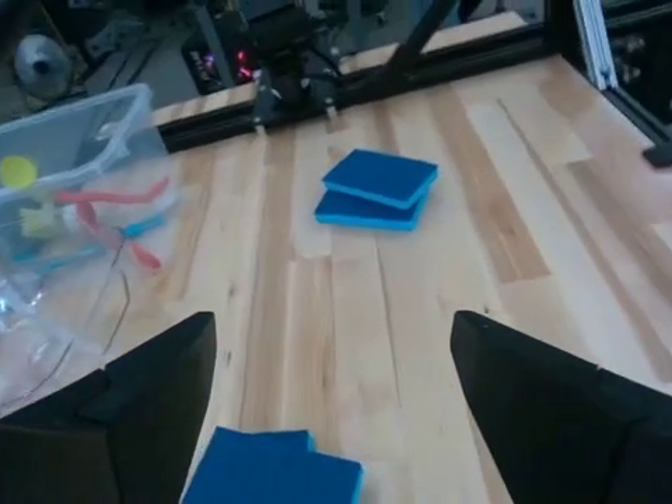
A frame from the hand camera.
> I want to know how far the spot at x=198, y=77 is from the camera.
243.4 centimetres
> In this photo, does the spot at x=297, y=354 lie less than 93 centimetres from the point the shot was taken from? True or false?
true
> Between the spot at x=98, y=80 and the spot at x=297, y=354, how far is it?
440.3 centimetres
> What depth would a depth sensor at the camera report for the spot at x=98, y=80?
388.7 centimetres
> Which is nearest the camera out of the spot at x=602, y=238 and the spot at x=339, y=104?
the spot at x=602, y=238
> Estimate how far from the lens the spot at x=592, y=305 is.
35.1 centimetres
